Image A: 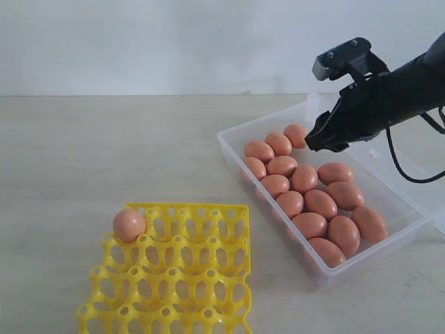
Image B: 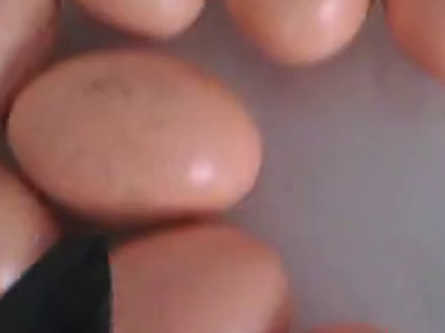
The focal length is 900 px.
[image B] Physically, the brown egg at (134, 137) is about 5.6 centimetres in length.
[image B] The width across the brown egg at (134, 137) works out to 4.0 centimetres.
